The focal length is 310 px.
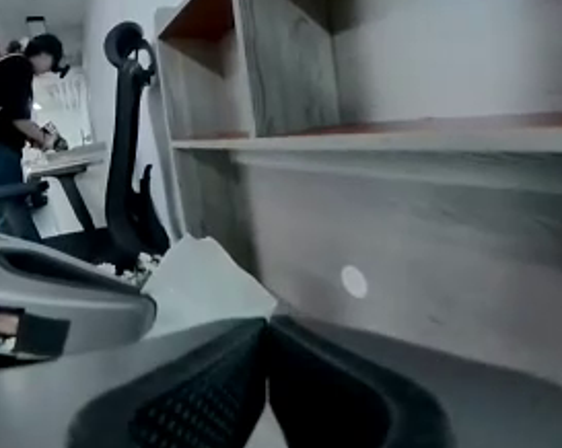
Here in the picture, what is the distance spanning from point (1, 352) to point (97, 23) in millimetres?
2765

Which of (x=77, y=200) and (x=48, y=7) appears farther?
(x=48, y=7)

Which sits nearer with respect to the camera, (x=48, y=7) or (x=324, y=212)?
(x=324, y=212)

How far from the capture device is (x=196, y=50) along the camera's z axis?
53.3 cm

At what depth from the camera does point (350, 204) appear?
0.412m

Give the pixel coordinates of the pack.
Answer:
(208, 274)

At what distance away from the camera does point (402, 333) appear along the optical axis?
1.342 ft

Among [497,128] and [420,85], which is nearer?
[497,128]

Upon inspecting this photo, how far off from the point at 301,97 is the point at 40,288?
12.19 inches

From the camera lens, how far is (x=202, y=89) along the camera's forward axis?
0.562 meters

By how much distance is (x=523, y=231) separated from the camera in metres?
0.247

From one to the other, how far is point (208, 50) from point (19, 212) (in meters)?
0.604

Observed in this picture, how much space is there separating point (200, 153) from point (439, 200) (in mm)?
451

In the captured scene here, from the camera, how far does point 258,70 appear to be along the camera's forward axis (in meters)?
0.296

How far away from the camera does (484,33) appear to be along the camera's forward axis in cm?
21.4

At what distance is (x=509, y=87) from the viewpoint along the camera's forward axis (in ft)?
0.711

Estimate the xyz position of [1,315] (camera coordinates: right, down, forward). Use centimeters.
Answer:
(-11.3, 4.3, 10.2)

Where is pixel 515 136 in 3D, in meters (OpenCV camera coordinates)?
(0.115, -0.038, 0.129)
